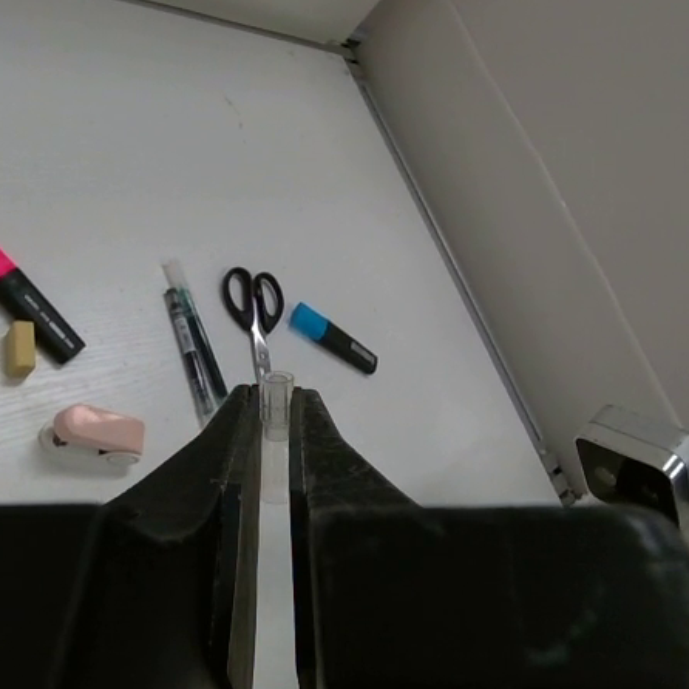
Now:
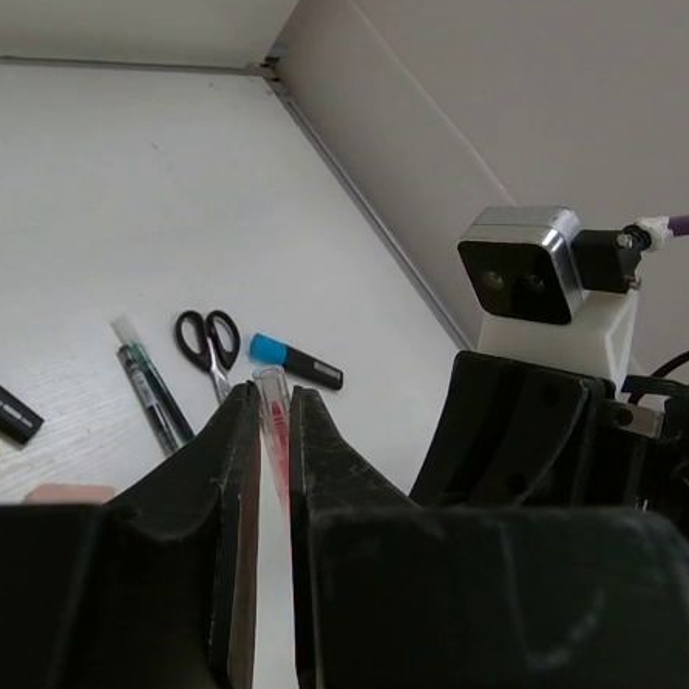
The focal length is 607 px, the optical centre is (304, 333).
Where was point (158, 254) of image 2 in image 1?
[217, 207]
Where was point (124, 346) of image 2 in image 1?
[171, 289]
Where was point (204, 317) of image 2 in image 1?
[253, 277]
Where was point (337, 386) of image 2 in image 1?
[369, 371]
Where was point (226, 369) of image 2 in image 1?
[265, 332]
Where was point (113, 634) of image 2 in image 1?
on the gripper
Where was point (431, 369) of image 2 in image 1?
[462, 373]
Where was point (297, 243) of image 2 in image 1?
[351, 224]
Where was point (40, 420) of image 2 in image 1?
[82, 344]
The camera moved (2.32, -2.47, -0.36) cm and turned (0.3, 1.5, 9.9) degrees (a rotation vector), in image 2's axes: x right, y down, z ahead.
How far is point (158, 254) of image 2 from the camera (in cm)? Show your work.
In image 1: (217, 207)
Lens distortion: small
Without the rotation = (217, 207) rotated by (-0.3, -1.5, -9.9) degrees = (181, 228)
Disparity in y = 228 - 254 = -26 px
Pixels from centre = 228 - 333 = -105 px
Depth = (focal length × move down - pixels from centre × move ahead) / disparity = (607 × (-2.47) - (-105) × (-0.36)) / (-26) = (-1499.29 - 37.8) / (-26) = -1537.09 / (-26) = 59.1 cm
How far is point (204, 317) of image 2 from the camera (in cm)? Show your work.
In image 1: (253, 277)
Lens distortion: small
Without the rotation = (253, 277) rotated by (-0.3, -1.5, -9.9) degrees = (228, 291)
Disparity in y = 291 - 317 = -26 px
Pixels from centre = 291 - 333 = -42 px
Depth = (focal length × move down - pixels from centre × move ahead) / disparity = (607 × (-2.47) - (-42) × (-0.36)) / (-26) = (-1499.29 - 15.12) / (-26) = -1514.41 / (-26) = 58.2 cm
